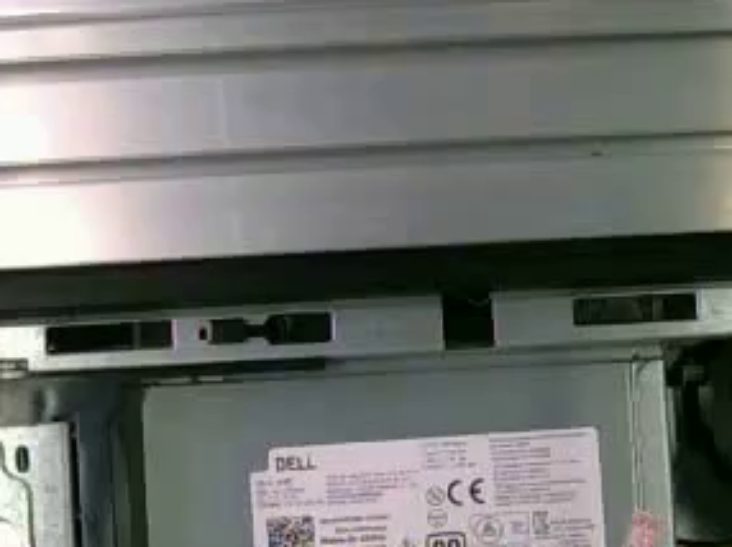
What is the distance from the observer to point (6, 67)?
402 mm

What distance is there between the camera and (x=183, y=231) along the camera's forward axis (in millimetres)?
389

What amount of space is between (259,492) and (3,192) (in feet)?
0.723

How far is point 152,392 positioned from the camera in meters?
0.223

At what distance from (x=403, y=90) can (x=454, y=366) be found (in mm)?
196

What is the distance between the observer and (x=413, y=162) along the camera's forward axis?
39.3 centimetres

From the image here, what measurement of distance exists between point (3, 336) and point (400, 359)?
84 millimetres

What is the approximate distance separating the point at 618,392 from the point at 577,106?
0.197 m

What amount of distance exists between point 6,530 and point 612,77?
0.285 metres

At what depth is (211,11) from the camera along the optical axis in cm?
40.4

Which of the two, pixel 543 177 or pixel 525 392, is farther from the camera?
pixel 543 177

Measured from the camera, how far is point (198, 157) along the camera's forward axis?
0.395 meters

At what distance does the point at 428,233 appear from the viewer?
38.9 centimetres

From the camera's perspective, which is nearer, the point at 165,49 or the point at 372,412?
the point at 372,412

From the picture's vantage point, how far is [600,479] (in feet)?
0.719

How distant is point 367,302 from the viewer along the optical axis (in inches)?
8.53

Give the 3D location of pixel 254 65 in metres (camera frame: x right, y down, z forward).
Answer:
(-0.042, -0.078, 0.400)

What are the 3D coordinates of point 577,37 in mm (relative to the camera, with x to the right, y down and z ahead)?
(81, -89, 401)

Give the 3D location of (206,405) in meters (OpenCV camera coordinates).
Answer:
(-0.035, 0.029, 0.223)

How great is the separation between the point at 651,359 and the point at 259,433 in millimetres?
88

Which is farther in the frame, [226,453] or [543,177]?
[543,177]
